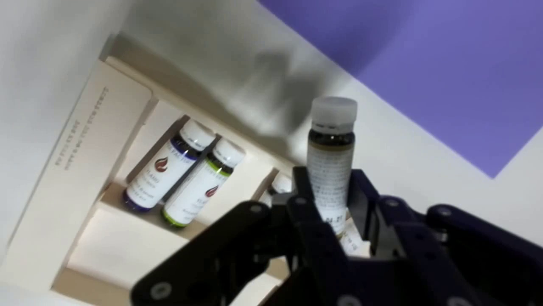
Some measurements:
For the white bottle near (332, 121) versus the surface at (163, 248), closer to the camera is the white bottle near (332, 121).
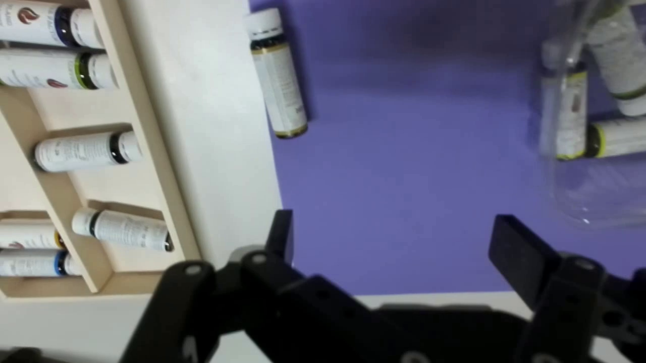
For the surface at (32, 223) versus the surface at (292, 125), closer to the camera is the surface at (292, 125).
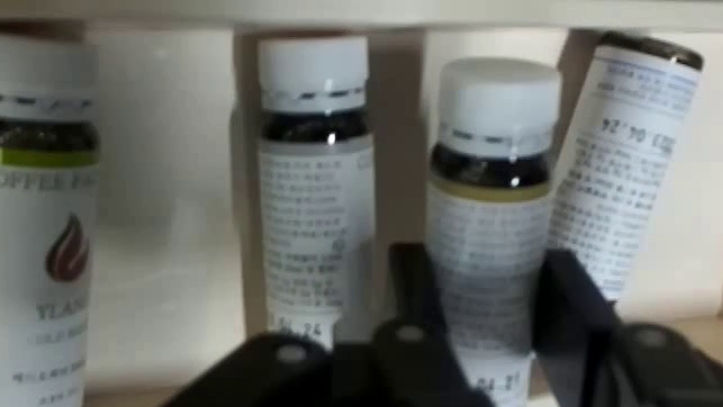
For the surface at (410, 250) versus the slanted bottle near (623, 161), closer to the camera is the surface at (410, 250).
